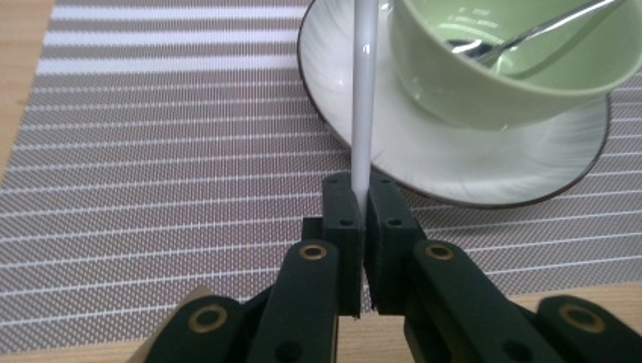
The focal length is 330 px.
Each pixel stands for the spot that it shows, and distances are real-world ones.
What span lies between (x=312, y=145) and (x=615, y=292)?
18.3 centimetres

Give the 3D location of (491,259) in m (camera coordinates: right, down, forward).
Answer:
(0.092, 0.042, 0.176)

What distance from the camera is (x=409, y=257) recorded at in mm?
75

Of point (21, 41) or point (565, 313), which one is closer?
point (565, 313)

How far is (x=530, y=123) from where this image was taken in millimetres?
161

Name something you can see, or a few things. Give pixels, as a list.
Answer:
- green bowl (500, 76)
- spoon (523, 34)

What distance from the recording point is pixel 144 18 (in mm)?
219

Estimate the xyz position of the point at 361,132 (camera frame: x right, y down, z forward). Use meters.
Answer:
(0.011, -0.014, 0.093)

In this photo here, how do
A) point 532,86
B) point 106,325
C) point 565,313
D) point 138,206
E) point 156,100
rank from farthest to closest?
point 156,100 > point 138,206 > point 106,325 > point 532,86 > point 565,313

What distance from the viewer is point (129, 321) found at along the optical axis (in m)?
0.151

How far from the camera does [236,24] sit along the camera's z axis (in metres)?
0.224

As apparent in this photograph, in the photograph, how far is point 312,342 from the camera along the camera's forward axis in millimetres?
50

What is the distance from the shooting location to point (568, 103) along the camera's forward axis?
136 millimetres

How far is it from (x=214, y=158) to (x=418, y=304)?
0.475 feet

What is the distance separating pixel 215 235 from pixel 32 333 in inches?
3.47

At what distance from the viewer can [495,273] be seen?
0.570 feet

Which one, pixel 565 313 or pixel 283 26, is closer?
pixel 565 313

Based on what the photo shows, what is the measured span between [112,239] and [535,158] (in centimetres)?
23.4
